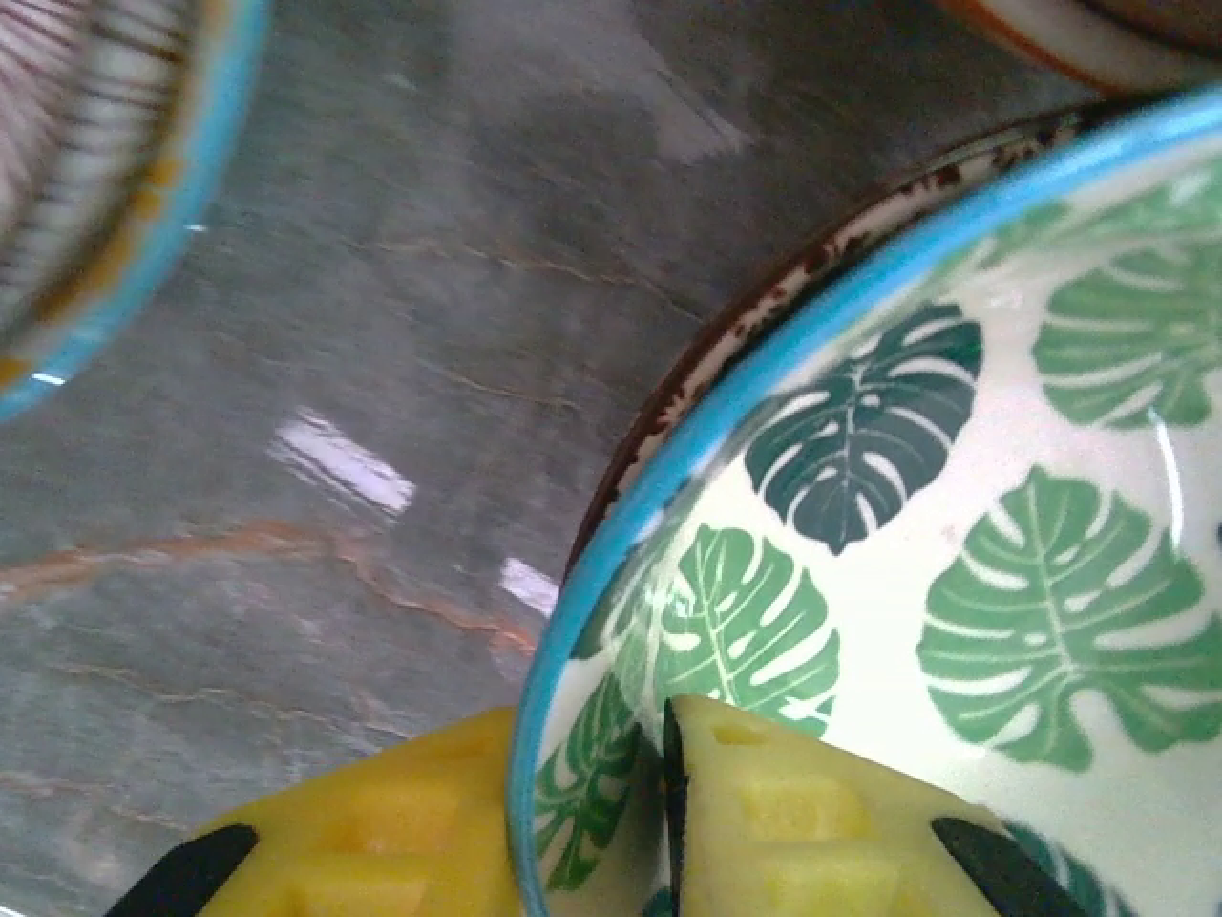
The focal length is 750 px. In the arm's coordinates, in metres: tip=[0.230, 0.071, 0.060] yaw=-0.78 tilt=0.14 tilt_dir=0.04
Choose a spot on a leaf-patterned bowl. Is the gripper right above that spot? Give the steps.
Leaf-patterned bowl: pixel (993, 574)
Spot straight below the gripper: (611, 738)
Gap right in the picture ≈ 0.055 m
Gap up in the picture ≈ 0.012 m
Picture right, in the arm's axes = (cos(yaw), sin(yaw)) = (cos(-0.78), sin(-0.78)) = (0.711, -0.703)
Picture up, in the arm's axes = (-sin(yaw), cos(yaw)) = (0.703, 0.711)
Move = gap right × picture right + gap up × picture up = 0.055 × (0.711, -0.703) + 0.012 × (0.703, 0.711) = (0.048, -0.030) m
Target = tip + move = (0.230, 0.071) + (0.048, -0.030) = (0.278, 0.041) m
Length of the move = √(0.048² + (-0.030)²) = 0.057 m
Lined up (within 0.02 m)? 0.057 ≥ 0.02, so no
